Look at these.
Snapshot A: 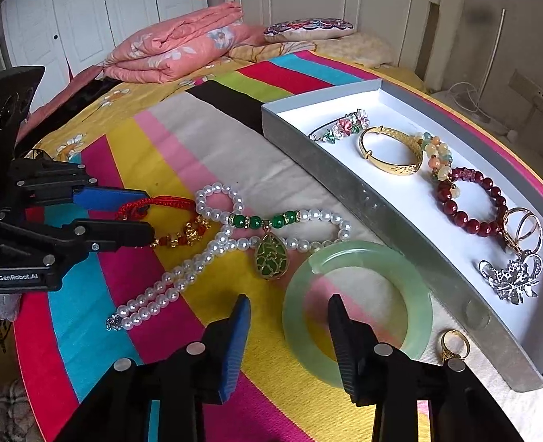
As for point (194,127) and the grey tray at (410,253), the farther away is point (194,127).
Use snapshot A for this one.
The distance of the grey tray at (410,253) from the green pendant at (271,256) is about 8.1 centimeters.
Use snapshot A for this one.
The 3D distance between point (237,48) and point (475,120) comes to 100.2 centimeters.
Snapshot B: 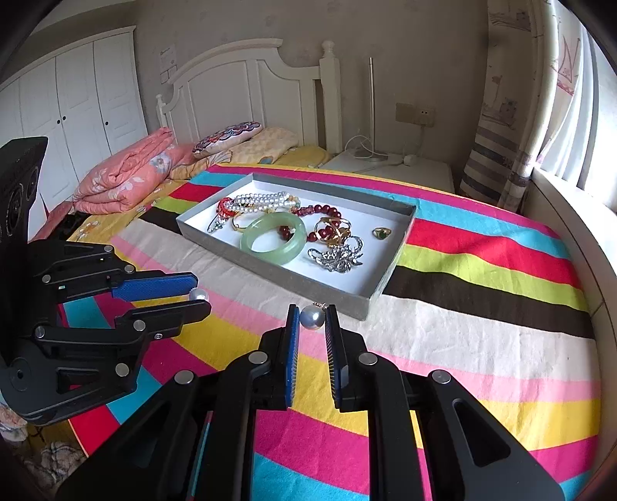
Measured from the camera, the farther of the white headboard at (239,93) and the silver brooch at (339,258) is the white headboard.
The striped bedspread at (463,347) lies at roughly 16.6 centimeters from the camera.
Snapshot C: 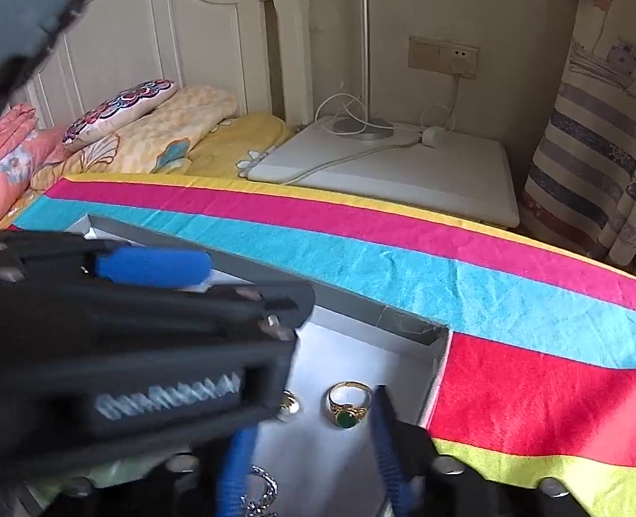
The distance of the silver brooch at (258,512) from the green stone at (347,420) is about 5.8 centimeters.
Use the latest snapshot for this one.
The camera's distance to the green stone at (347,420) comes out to 14.7 centimeters.
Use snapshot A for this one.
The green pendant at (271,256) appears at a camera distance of 13.8 centimeters.
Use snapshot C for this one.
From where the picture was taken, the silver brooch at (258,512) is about 10.9 centimeters away.
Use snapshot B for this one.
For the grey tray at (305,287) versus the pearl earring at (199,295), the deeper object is the grey tray.
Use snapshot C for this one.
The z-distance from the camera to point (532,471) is 12.1 centimeters.
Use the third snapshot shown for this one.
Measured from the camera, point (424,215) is 28.4 centimeters away.
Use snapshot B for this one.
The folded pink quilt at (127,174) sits 86.3 centimeters from the camera.
